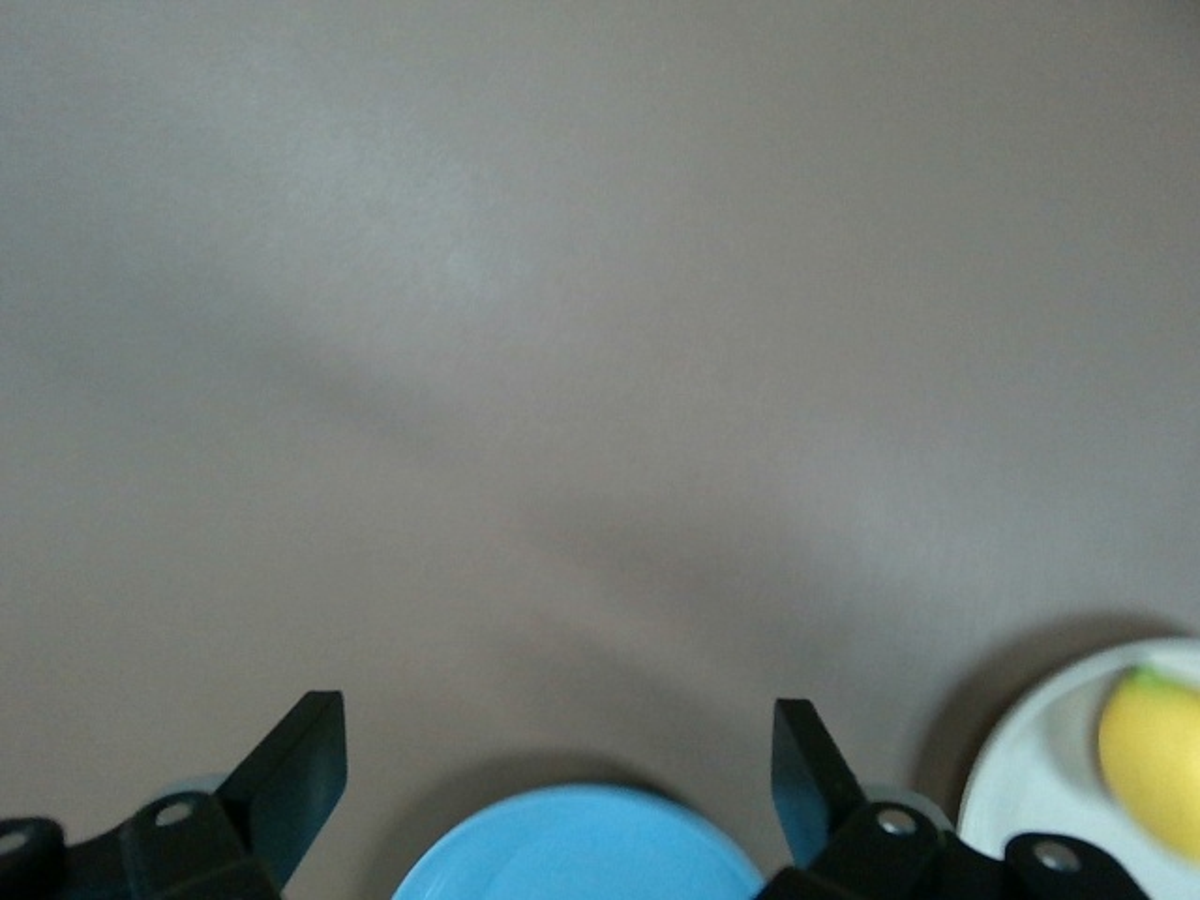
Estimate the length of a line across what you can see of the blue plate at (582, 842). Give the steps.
Physical size ≈ 14.1 cm
Edge pixels: (437, 842), (732, 842)
Apparent size = 732 - 437 = 295 px
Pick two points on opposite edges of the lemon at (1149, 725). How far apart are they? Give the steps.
Physical size ≈ 7.0 cm
Edge pixels: (1149, 668), (1149, 831)
Apparent size = 831 - 668 = 163 px
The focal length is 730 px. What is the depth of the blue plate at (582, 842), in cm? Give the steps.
Depth = focal length · physical size / apparent size = 730 · 14.1 / 295 = 34.9 cm
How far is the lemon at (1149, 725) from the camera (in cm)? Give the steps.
Depth = focal length · physical size / apparent size = 730 · 7.0 / 163 = 31.3 cm
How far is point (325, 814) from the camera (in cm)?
14.3
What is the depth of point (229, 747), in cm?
35.6
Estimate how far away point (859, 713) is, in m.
0.36
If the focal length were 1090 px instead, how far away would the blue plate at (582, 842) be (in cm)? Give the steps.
Depth = focal length · physical size / apparent size = 1090 · 14.1 / 295 = 52.1 cm
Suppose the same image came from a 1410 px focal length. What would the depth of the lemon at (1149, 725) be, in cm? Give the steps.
Depth = focal length · physical size / apparent size = 1410 · 7.0 / 163 = 60.6 cm
